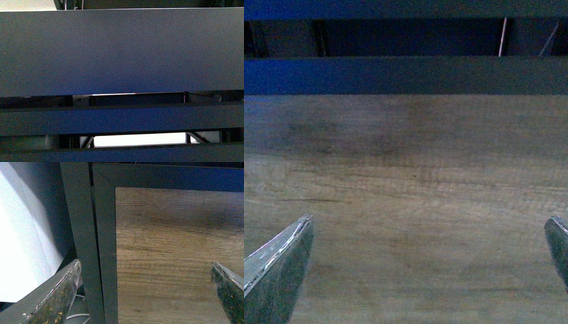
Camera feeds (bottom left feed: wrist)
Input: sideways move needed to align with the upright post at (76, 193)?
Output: Looks like 8.0 centimeters left.
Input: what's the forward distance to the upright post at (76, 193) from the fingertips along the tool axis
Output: 13.1 centimeters forward.
